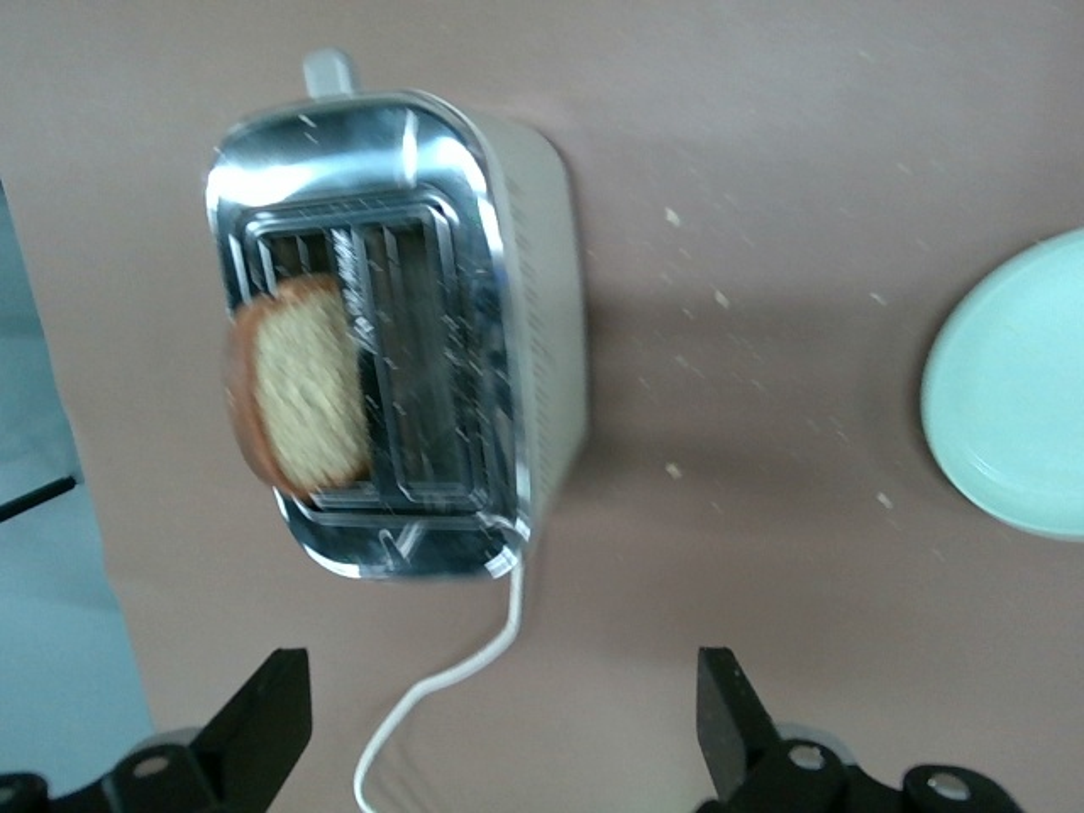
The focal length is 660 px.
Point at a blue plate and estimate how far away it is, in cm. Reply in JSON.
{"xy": [1003, 381], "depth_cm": 41.8}
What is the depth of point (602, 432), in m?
0.503
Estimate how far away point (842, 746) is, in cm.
53.7
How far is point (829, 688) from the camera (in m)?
0.529
